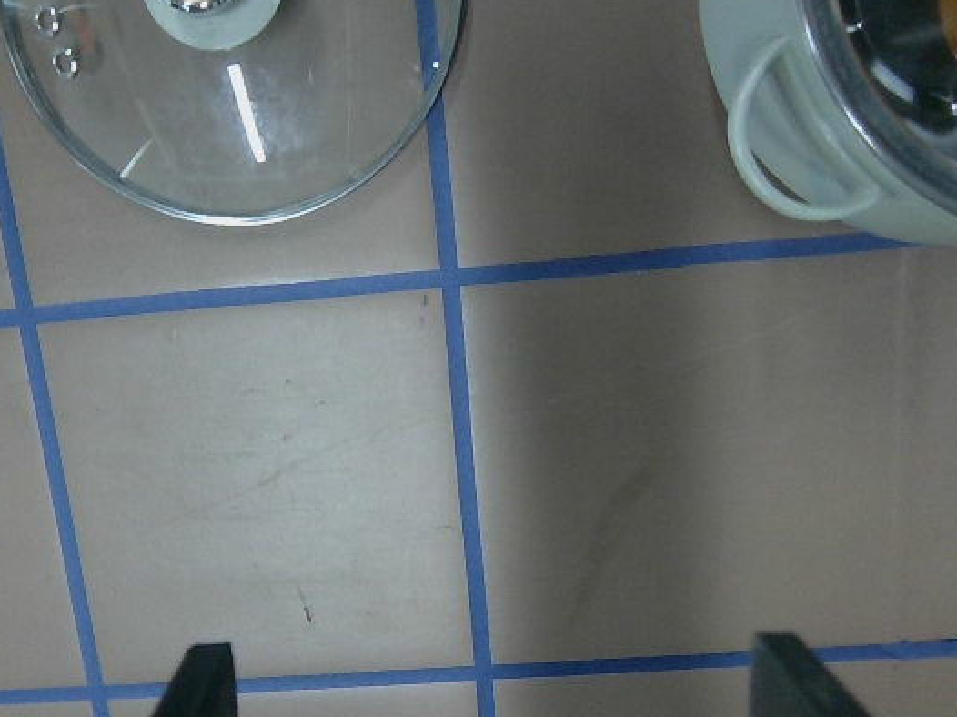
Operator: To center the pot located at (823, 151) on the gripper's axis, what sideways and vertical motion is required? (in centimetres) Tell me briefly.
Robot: Just 14.4cm right and 11.8cm up.
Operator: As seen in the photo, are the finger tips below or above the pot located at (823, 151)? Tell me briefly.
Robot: The finger tips appear below the pot located at (823, 151) in the photo.
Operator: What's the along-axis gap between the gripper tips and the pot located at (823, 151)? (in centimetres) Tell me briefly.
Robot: 18.7cm forward.
